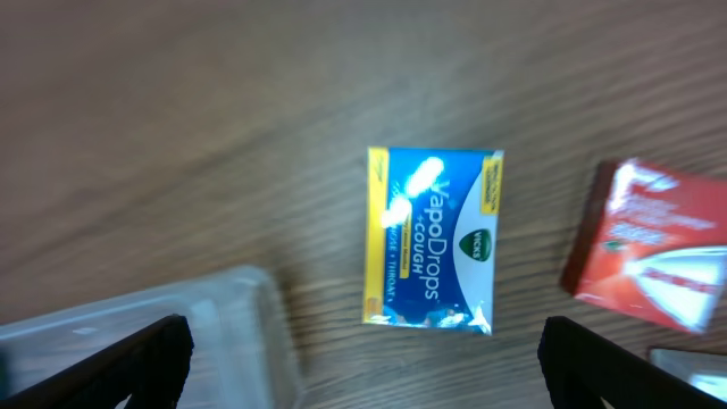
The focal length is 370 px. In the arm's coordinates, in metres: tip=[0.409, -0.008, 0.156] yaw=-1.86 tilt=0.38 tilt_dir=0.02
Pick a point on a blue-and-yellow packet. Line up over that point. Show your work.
Blue-and-yellow packet: pixel (433, 185)
Going straight down, the gripper lands at: (387, 244)
Offset right in the picture ≈ 0.028 m
Offset up in the picture ≈ 0.036 m
Picture right, in the arm's axes = (cos(yaw), sin(yaw)) = (cos(-1.86), sin(-1.86)) = (-0.285, -0.958)
Picture up, in the arm's axes = (-sin(yaw), cos(yaw)) = (0.958, -0.285)
Move = offset right · picture right + offset up · picture up = 0.028 · (-0.285, -0.958) + 0.036 · (0.958, -0.285) = (0.027, -0.037) m
New position = tip + move = (0.409, -0.008) + (0.027, -0.037) = (0.436, -0.045) m
Distance to move = √(0.027² + (-0.037)²) = 0.046 m
Already lined up (within 0.02 m)? 0.046 ≥ 0.02, so no
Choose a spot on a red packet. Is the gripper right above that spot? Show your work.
Red packet: pixel (648, 263)
Going straight down, the gripper lands at: (387, 244)
Offset right in the picture ≈ 0.150 m
Offset up in the picture ≈ -0.006 m
Picture right, in the arm's axes = (cos(yaw), sin(yaw)) = (cos(-1.86), sin(-1.86)) = (-0.285, -0.958)
Picture up, in the arm's axes = (-sin(yaw), cos(yaw)) = (0.958, -0.285)
Move = offset right · picture right + offset up · picture up = 0.150 · (-0.285, -0.958) + (-0.006) · (0.958, -0.285) = (-0.048, -0.142) m
New position = tip + move = (0.409, -0.008) + (-0.048, -0.142) = (0.361, -0.150) m
Distance to move = √((-0.048)² + (-0.142)²) = 0.150 m
Lined up (within 0.02 m)? 0.150 ≥ 0.02, so no
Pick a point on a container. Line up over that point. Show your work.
Container: pixel (243, 373)
Going straight down, the gripper lands at: (387, 244)
Offset right in the picture ≈ -0.110 m
Offset up in the picture ≈ -0.110 m
Picture right, in the arm's axes = (cos(yaw), sin(yaw)) = (cos(-1.86), sin(-1.86)) = (-0.285, -0.958)
Picture up, in the arm's axes = (-sin(yaw), cos(yaw)) = (0.958, -0.285)
Move = offset right · picture right + offset up · picture up = -0.110 · (-0.285, -0.958) + (-0.110) · (0.958, -0.285) = (-0.074, 0.137) m
New position = tip + move = (0.409, -0.008) + (-0.074, 0.137) = (0.335, 0.129) m
Distance to move = √((-0.074)² + 0.137²) = 0.156 m
Already lined up (within 0.02 m)? 0.156 ≥ 0.02, so no
